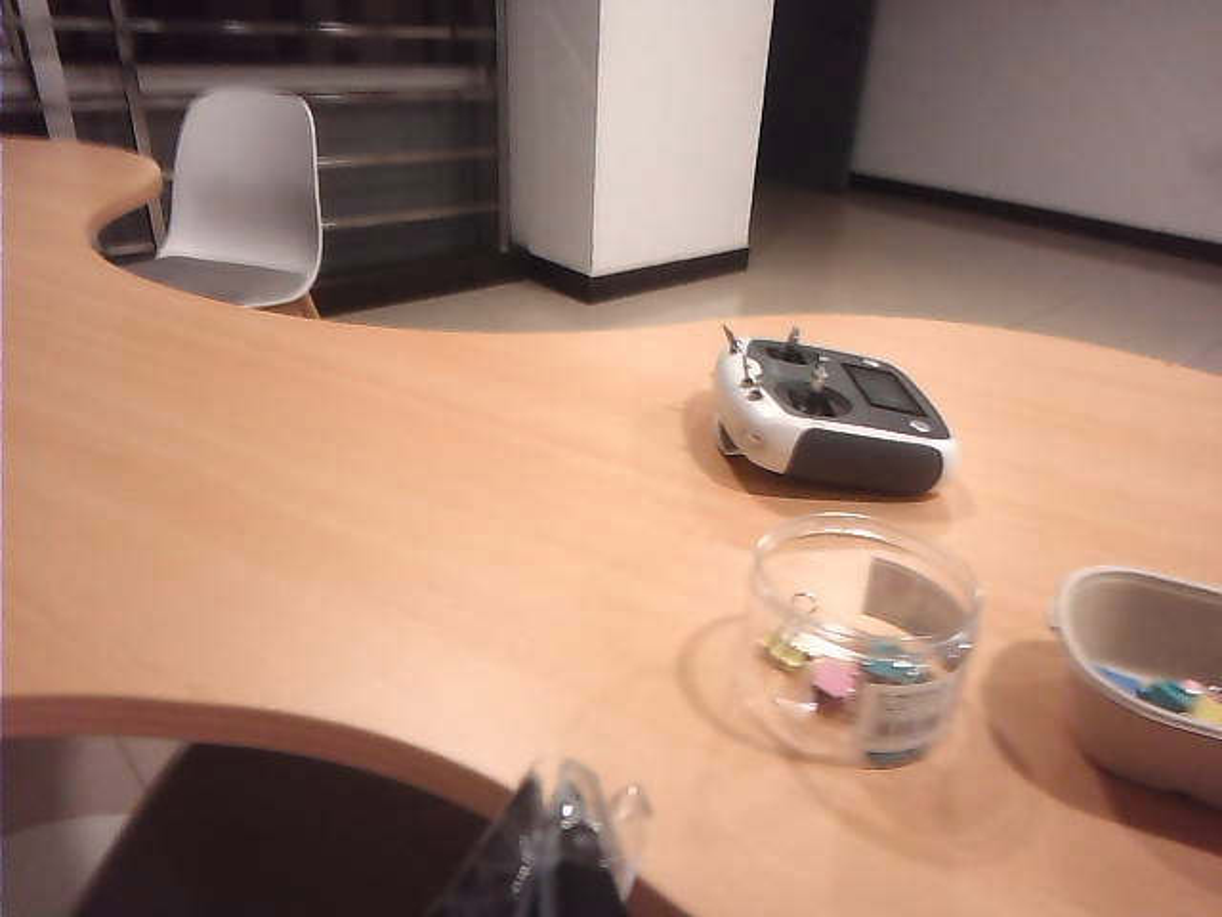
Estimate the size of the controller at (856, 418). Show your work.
Real span ≈ 16.2 cm
Edge pixels: (714, 383), (955, 443)
Span in pixels = sqrt((955 - 714)^2 + (443 - 383)^2) = 248 px
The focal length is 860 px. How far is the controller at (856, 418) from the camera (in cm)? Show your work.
Distance = focal length * real span / span in pixels = 860 * 16.2 / 248 = 56.2 cm
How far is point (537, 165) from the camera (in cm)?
343.7
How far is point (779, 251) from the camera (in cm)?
399.1
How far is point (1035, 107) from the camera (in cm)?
446.7
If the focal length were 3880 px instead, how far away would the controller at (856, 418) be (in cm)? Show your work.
Distance = focal length * real span / span in pixels = 3880 * 16.2 / 248 = 253.5 cm
